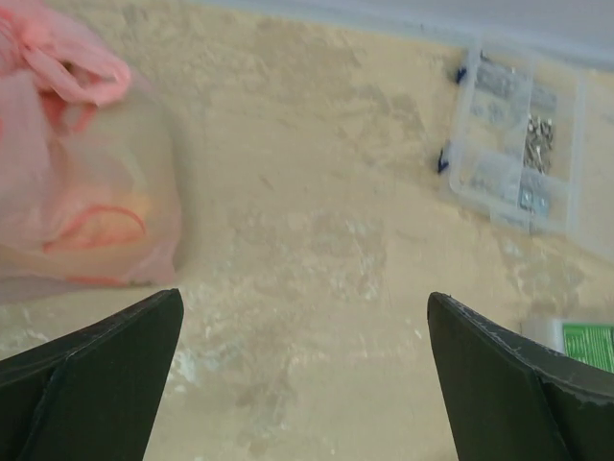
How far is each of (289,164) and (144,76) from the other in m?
0.155

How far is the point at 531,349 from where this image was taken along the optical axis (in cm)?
9.1

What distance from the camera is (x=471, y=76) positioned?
0.421 meters

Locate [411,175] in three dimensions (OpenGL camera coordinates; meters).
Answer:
(0.105, 0.056, -0.412)

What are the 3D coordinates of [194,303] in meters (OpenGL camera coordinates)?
(-0.091, -0.059, -0.339)

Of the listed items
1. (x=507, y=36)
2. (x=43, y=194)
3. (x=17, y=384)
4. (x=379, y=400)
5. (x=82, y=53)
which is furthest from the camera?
(x=507, y=36)

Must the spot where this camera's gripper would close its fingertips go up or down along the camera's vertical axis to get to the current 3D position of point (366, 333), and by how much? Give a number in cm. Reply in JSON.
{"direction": "down", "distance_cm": 6.5}

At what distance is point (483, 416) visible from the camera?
0.315ft

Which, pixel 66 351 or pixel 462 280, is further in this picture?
pixel 462 280

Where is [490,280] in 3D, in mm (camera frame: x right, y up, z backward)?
(182, -50, -397)

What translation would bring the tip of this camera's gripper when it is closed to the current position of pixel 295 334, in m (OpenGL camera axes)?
(-0.008, -0.062, -0.199)

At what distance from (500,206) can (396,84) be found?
0.170 m

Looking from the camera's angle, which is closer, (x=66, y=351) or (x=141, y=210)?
(x=66, y=351)

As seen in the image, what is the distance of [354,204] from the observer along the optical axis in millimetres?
391

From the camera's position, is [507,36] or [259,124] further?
[507,36]

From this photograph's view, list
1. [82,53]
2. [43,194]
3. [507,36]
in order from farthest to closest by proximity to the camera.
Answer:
[507,36] > [82,53] > [43,194]

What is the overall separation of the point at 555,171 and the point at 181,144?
15.70 inches

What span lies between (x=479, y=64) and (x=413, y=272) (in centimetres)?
24.5

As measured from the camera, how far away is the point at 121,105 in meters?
0.285

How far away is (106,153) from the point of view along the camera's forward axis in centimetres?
27.3

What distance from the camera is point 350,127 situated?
41.4 cm

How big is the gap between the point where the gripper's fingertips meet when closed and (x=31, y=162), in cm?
19.4

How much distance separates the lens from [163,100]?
1.256ft

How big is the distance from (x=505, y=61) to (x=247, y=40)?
0.287m

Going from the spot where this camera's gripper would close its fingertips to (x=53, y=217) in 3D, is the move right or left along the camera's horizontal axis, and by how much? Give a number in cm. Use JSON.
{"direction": "left", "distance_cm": 14.3}

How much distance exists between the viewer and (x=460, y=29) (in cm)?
48.3

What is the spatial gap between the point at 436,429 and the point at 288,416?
130 mm
